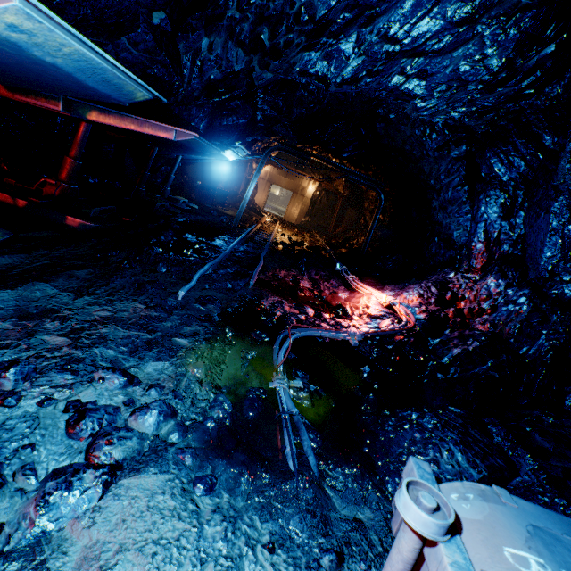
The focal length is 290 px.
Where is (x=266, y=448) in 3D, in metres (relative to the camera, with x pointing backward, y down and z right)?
(-2.36, 1.35, -0.16)

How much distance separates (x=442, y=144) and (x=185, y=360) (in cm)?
699

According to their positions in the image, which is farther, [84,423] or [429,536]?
[84,423]

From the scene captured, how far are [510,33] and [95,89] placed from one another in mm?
3814

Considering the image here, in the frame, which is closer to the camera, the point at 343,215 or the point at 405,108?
the point at 405,108

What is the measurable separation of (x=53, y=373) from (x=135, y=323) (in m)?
1.00

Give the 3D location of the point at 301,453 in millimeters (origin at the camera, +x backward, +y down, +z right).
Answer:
(-2418, 1424, 132)

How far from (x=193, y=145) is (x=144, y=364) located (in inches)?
153

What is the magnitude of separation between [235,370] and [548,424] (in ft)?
11.2

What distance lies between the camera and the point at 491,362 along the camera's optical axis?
3.90 m

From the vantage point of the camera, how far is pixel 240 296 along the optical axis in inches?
195

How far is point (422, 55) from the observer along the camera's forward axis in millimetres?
2920

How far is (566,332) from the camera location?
366cm

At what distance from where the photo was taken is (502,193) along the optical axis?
5.48m

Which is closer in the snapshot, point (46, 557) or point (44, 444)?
point (46, 557)

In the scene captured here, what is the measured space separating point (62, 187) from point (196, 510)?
19.3ft

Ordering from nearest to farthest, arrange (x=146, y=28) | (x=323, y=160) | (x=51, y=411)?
1. (x=51, y=411)
2. (x=146, y=28)
3. (x=323, y=160)

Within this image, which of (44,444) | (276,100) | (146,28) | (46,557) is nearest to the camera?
(46,557)

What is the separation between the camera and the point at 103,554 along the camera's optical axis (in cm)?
134

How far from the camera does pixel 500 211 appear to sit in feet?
18.2

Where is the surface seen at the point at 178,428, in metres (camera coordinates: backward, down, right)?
(-2.11, 1.06, -0.79)

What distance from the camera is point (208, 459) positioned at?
201 centimetres

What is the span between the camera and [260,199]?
76.6 ft
